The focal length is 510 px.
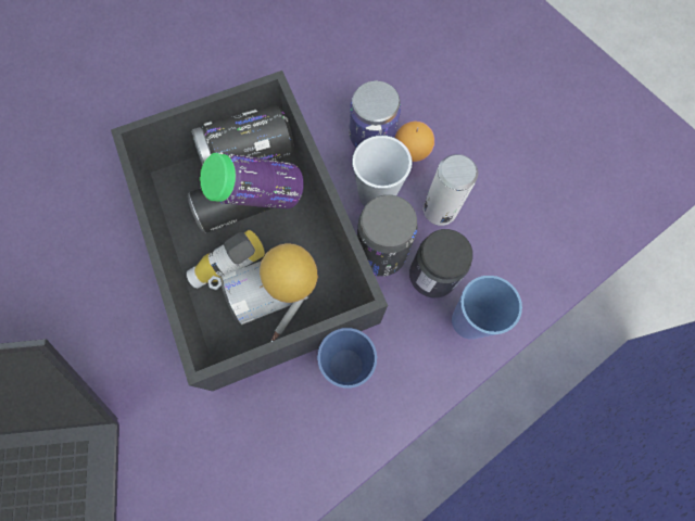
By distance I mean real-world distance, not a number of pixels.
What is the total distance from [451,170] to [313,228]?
0.231m

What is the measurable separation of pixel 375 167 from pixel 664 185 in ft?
1.509

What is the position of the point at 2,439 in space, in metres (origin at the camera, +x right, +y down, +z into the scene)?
(-0.473, 0.245, 0.674)

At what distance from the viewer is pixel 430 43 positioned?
900mm

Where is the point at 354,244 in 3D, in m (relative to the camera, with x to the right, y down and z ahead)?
(0.009, -0.021, 0.655)

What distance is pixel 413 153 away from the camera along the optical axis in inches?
30.92

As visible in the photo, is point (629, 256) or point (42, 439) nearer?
point (42, 439)

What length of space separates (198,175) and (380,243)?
351mm

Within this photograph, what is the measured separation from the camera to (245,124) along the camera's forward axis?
71.9 cm

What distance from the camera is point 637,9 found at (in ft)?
5.765

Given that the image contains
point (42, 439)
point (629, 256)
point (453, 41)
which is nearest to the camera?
point (42, 439)

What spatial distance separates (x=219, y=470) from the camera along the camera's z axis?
2.229 ft

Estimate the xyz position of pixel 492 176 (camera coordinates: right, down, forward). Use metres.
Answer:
(0.232, -0.135, 0.821)

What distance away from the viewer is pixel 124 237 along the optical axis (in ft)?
2.558

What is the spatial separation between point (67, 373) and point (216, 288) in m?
0.203

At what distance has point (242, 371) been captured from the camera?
657mm

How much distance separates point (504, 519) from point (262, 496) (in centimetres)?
48.1

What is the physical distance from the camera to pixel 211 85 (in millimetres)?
868

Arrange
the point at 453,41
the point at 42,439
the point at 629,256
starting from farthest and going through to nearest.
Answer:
1. the point at 453,41
2. the point at 629,256
3. the point at 42,439

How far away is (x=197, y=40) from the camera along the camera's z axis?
896 millimetres

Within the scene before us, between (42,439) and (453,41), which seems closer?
(42,439)

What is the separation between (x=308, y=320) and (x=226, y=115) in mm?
334
